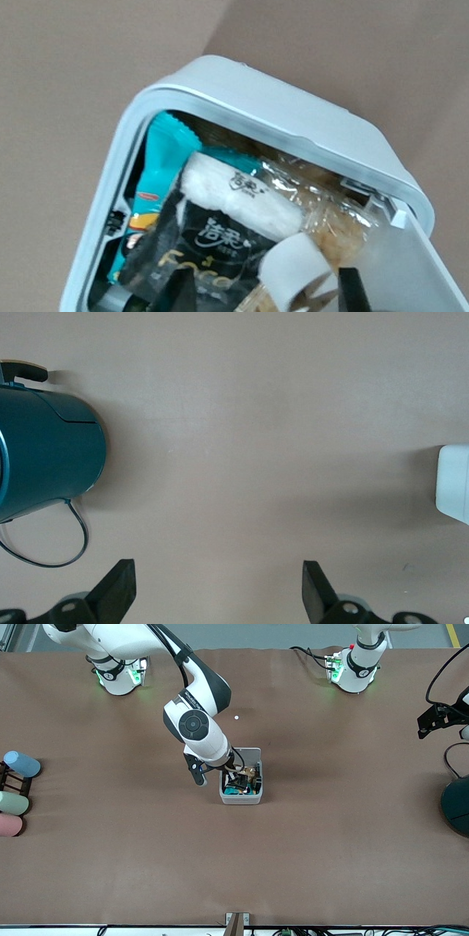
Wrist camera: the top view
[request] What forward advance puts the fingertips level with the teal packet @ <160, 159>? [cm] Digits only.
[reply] 2.9
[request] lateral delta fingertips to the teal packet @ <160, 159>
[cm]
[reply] left by 4.8
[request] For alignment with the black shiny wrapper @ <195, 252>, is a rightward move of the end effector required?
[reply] no
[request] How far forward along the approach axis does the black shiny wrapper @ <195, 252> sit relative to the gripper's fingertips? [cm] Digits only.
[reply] 0.7
